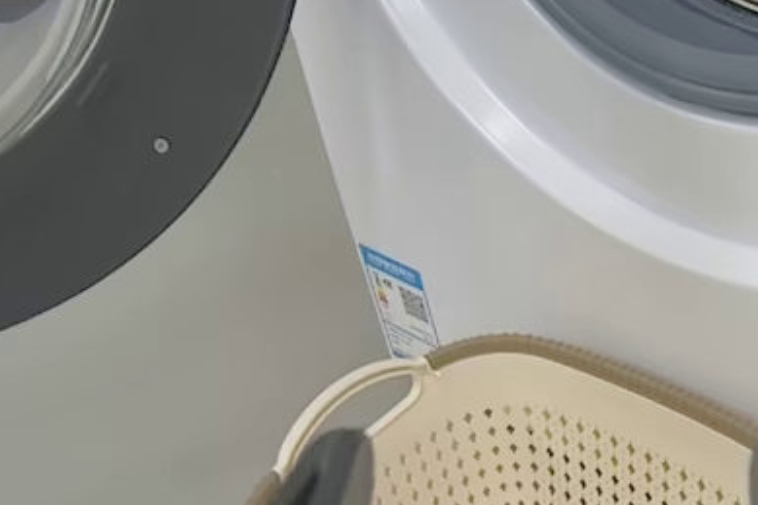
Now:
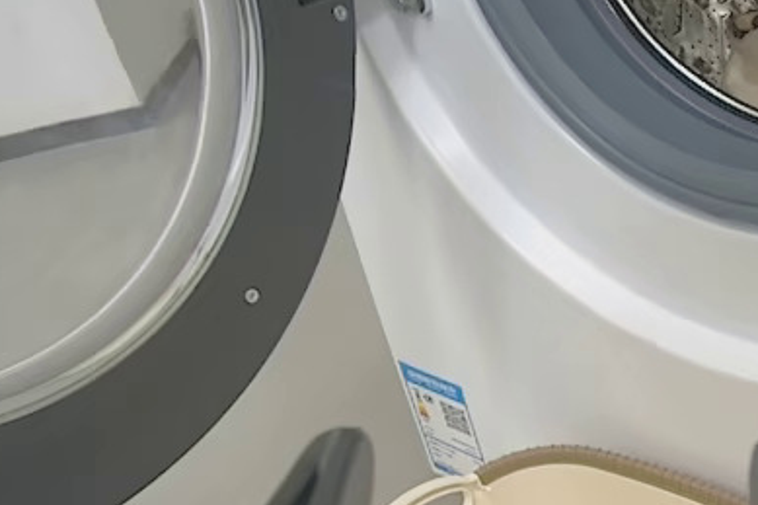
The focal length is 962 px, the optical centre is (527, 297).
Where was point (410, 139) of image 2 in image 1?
[370, 3]
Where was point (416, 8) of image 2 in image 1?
out of view
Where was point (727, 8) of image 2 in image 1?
out of view
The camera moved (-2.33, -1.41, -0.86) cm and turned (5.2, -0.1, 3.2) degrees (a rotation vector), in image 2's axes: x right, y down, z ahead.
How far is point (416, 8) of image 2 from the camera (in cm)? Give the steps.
Same point in image 1: out of view, so can't triangulate
Depth ≈ 49.2 cm
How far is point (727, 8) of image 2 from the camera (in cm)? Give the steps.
Same point in image 1: out of view, so can't triangulate
Depth ≈ 65.2 cm
